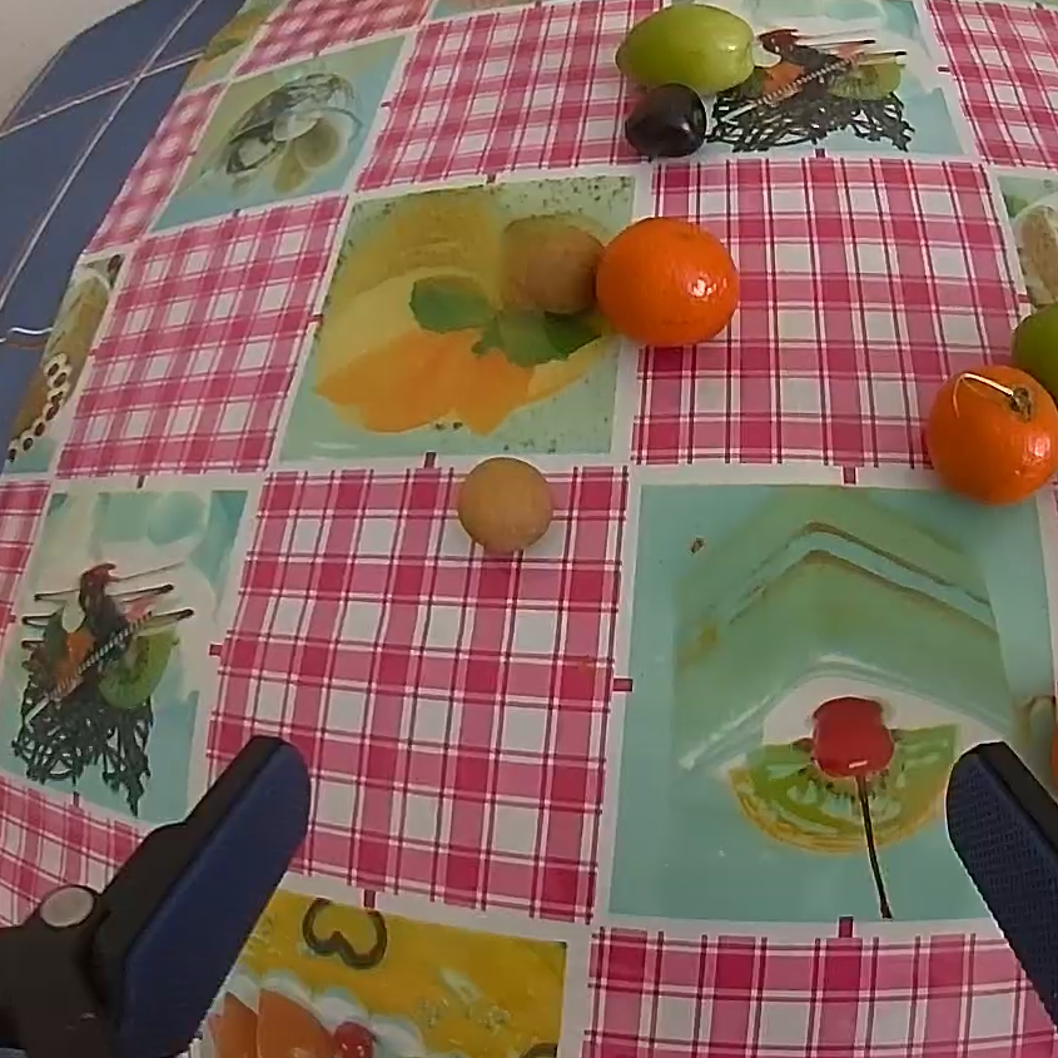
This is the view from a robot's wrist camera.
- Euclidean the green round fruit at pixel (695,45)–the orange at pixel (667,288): 123 millimeters
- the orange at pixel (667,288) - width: 40 millimeters
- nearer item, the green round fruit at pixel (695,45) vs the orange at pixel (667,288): the orange
